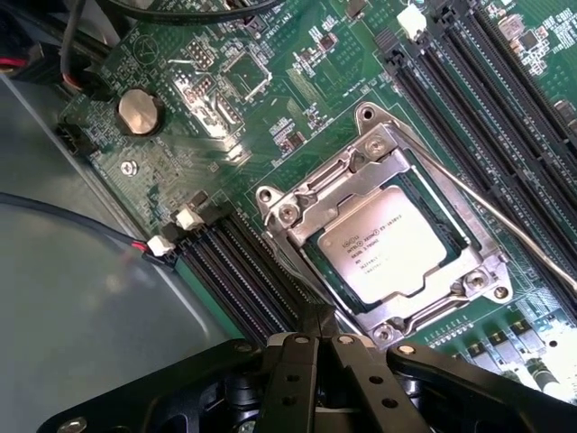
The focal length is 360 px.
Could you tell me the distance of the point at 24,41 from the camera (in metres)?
0.180

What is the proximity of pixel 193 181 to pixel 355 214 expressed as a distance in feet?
0.251

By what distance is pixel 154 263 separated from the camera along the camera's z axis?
0.555 feet

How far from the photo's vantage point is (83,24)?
175 mm

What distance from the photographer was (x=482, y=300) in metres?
0.151

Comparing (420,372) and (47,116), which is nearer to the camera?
(420,372)

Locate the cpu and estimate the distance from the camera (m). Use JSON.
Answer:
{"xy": [390, 255], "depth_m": 0.147}

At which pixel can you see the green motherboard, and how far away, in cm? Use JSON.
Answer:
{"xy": [270, 98], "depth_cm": 15.1}

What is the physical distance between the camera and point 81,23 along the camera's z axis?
0.175 meters

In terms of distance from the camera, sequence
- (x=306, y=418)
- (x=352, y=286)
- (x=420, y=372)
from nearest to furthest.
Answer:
(x=306, y=418), (x=420, y=372), (x=352, y=286)

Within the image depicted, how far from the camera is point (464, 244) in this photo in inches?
5.62

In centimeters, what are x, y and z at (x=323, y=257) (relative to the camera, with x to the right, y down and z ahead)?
(1.6, 1.6, 15.7)

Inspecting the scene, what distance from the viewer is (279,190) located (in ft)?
0.523

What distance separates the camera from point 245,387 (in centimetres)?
9.9

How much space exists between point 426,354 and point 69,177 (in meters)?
0.168

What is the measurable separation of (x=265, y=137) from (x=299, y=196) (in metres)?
0.030

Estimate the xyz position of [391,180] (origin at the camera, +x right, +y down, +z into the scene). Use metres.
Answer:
(0.041, -0.016, 0.142)

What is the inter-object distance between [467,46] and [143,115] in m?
0.135

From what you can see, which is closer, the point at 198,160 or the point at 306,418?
the point at 306,418
